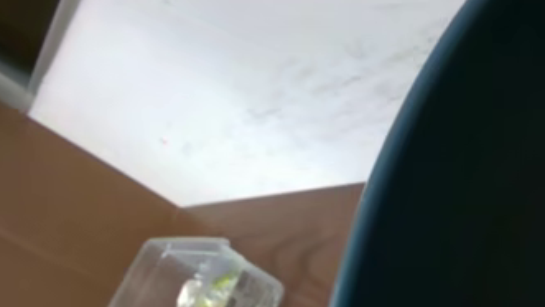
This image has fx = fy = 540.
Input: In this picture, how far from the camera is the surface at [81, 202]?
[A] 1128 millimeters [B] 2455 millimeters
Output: [A] 1128 millimeters
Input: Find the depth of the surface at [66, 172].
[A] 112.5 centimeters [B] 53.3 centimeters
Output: [A] 112.5 centimeters
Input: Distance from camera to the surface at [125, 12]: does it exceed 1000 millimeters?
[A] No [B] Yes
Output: [A] No
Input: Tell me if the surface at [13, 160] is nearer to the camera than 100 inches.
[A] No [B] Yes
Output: [B] Yes
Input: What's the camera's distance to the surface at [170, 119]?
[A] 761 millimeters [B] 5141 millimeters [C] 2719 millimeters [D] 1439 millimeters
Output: [A] 761 millimeters
